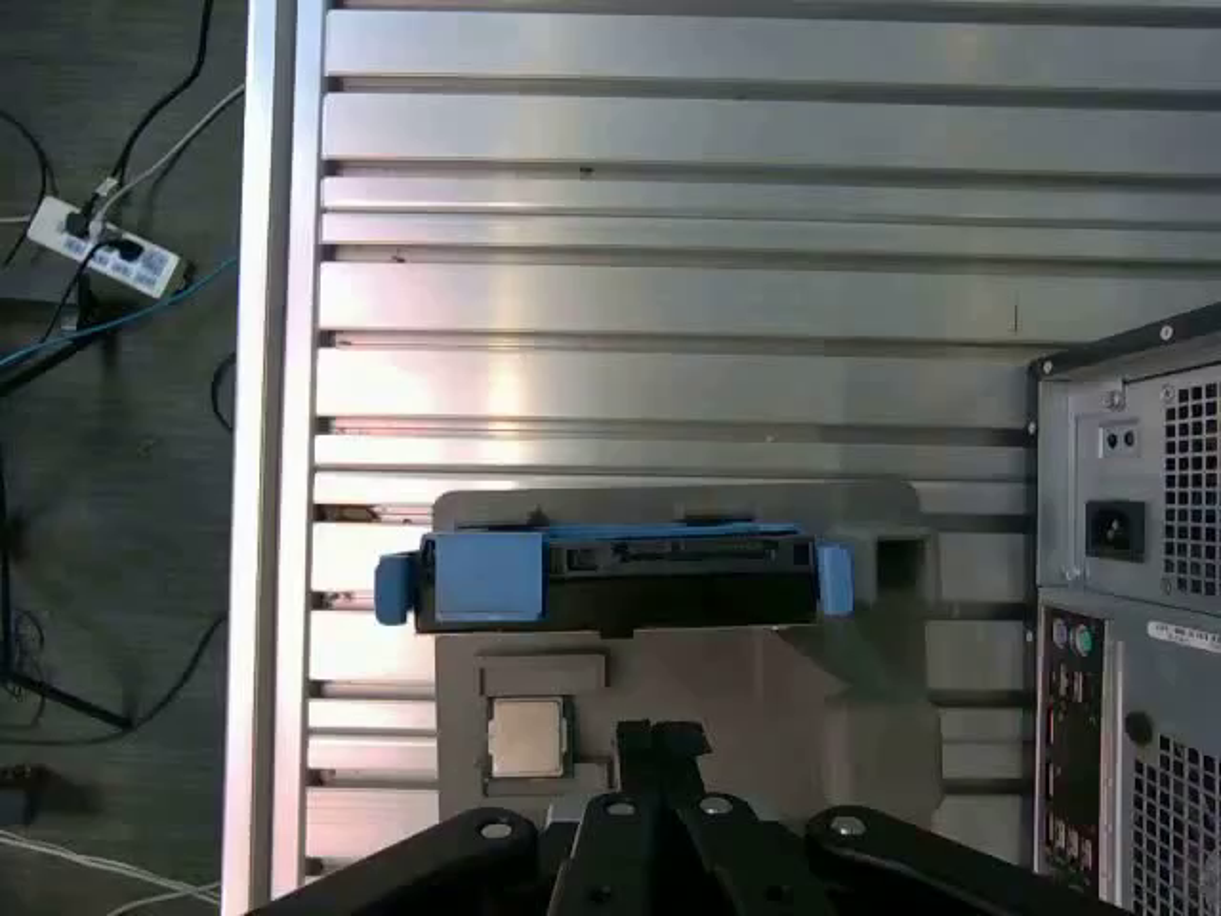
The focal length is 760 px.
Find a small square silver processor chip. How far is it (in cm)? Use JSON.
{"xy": [529, 733], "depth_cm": 32.3}
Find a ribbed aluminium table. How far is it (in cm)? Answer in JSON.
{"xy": [668, 287], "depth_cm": 34.8}
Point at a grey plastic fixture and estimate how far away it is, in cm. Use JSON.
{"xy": [764, 708], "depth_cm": 33.2}
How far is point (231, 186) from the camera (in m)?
1.201
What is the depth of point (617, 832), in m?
0.106
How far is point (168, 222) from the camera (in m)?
1.195
